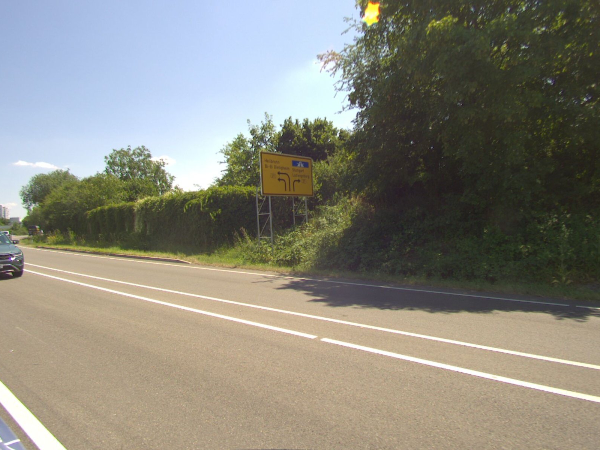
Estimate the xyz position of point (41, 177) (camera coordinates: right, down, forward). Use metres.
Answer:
(-46.39, -8.25, 64.62)

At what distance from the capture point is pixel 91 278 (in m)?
11.6

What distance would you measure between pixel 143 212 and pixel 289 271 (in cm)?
1486

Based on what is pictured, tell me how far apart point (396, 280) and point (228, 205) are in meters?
10.4

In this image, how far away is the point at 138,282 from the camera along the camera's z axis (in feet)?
35.3

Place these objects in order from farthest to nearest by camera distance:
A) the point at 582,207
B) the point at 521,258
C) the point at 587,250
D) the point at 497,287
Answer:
the point at 582,207 > the point at 521,258 > the point at 587,250 > the point at 497,287

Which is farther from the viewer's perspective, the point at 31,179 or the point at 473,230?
the point at 31,179

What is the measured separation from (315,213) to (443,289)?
989 centimetres

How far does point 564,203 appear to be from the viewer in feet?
40.7

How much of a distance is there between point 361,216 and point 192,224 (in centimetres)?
875

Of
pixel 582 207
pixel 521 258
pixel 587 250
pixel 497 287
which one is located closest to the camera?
pixel 497 287

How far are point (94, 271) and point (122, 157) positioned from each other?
3700cm

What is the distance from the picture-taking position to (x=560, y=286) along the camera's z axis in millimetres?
9510

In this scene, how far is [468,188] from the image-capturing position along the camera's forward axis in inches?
519

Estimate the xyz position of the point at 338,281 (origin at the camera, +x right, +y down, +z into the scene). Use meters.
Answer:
(1.06, 1.53, 10.46)

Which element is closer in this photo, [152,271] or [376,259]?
[376,259]

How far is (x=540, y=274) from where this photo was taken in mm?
9866

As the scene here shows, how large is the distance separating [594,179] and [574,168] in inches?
38.1

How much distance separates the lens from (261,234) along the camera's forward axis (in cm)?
1866

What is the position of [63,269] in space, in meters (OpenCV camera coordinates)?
(-9.41, 1.74, 14.37)

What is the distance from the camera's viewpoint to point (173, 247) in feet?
65.1

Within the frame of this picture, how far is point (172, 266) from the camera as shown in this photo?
15.2m

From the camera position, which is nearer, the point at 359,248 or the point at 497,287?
the point at 497,287
